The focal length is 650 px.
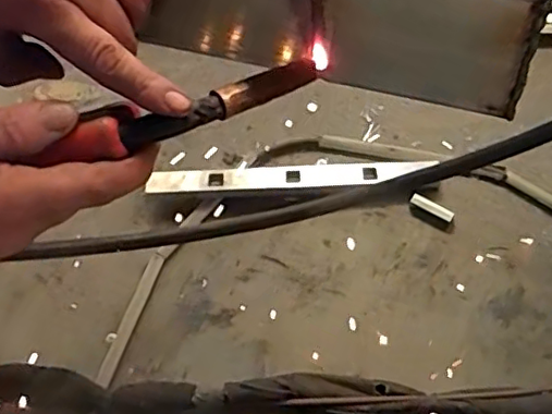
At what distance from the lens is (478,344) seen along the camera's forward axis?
999 millimetres

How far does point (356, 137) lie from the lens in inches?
48.38

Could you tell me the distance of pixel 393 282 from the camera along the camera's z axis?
3.494 feet

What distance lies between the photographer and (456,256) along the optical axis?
1.074 m

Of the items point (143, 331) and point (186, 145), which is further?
point (186, 145)

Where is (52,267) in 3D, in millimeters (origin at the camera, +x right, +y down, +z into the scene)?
(-379, 103, 1125)

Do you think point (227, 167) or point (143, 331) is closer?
point (143, 331)

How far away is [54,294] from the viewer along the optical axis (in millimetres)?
1115

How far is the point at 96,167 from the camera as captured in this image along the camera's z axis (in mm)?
334

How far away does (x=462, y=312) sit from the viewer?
3.379 ft

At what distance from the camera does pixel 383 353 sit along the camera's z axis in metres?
1.006

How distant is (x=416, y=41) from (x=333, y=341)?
28.85 inches

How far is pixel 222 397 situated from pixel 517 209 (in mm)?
586

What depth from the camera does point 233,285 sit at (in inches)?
42.82

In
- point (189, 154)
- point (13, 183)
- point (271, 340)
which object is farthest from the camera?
point (189, 154)

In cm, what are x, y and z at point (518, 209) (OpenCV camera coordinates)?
(42.2, 0.5, 109.8)

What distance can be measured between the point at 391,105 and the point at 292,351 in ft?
1.639

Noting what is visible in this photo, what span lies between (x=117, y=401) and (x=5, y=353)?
21.5 centimetres

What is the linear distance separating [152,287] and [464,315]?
51.7 centimetres

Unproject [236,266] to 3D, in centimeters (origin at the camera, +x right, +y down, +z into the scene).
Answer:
(-6.6, 10.0, 109.8)

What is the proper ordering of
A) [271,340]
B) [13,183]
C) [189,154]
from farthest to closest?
[189,154] > [271,340] > [13,183]

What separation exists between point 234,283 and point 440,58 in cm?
77.7

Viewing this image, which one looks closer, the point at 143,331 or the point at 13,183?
the point at 13,183
